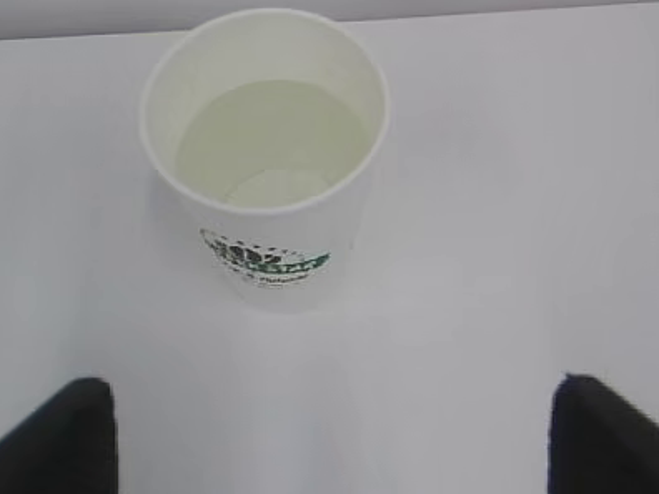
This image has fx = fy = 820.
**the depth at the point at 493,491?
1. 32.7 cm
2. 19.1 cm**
1

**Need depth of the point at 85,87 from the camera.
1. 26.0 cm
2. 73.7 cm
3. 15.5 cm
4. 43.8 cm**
4

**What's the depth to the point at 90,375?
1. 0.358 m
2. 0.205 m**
1

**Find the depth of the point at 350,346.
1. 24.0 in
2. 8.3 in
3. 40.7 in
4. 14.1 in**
4

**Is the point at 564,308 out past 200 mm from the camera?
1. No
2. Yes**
2

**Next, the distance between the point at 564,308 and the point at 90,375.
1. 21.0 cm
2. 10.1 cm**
1

